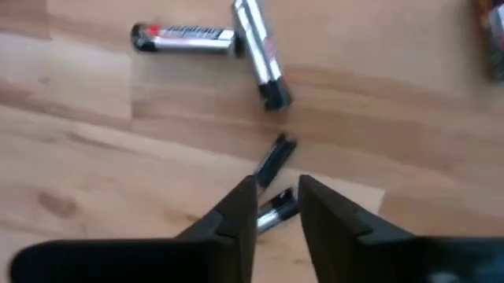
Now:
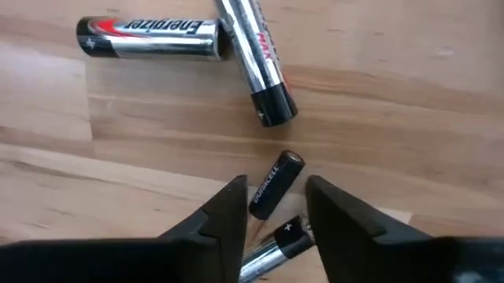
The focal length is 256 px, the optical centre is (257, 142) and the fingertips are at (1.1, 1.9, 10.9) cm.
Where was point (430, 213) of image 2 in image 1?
[400, 190]
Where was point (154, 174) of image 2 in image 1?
[179, 148]
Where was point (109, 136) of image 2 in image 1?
[145, 116]
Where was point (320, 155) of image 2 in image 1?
[310, 137]
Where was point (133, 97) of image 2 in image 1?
[166, 85]
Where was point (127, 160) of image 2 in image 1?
[158, 136]
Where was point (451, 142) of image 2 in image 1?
[418, 132]
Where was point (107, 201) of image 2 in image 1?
[141, 168]
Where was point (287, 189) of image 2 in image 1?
[283, 163]
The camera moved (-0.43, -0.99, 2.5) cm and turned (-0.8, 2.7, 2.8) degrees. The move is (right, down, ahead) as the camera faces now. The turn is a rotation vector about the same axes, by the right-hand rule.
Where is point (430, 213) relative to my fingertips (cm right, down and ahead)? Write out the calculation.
Match in image 1: (400, 190)
Lens distortion: small
Without the rotation = (400, 190) rotated by (0.8, -2.7, -2.8) degrees = (386, 179)
Shift in x = 386 - 430 = -44 px
Pixels from centre = 386 - 257 = 129 px
Depth = (focal length · move right - pixels from centre · move ahead) / shift = (256 · (-0.43) - 129 · 2.5) / (-44) = (-110.08 - 322.5) / (-44) = -432.58 / (-44) = 9.8 cm
Right of the camera = (x - centre x) · depth / focal length = (430 - 257) · 9.8 / 256 = 6.6 cm
Down from the camera = (y - centre y) · depth / focal length = (213 - 142) · 9.8 / 256 = 2.7 cm
Offset = (right, down, depth) - fingertips = (6.6, 2.7, 9.8) - (1.1, 1.9, 10.9) = (5.5, 0.8, -1.1) cm
Between the fingers? no
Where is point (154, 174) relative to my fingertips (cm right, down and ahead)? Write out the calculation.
Match in image 1: (179, 148)
Lens distortion: small
Without the rotation = (179, 148) rotated by (0.8, -2.7, -2.8) degrees = (166, 149)
Shift in y = 149 - 174 = -25 px
Pixels from centre = 149 - 142 = 7 px
Depth = (focal length · move down - pixels from centre · move ahead) / shift = (256 · (-0.99) - 7 · 2.5) / (-25) = (-253.44 - 17.5) / (-25) = -270.94 / (-25) = 10.8 cm
Right of the camera = (x - centre x) · depth / focal length = (154 - 257) · 10.8 / 256 = -4.3 cm
Down from the camera = (y - centre y) · depth / focal length = (174 - 142) · 10.8 / 256 = 1.4 cm
Offset = (right, down, depth) - fingertips = (-4.3, 1.4, 10.8) - (1.1, 1.9, 10.9) = (-5.4, -0.5, -0.1) cm
Between the fingers? no
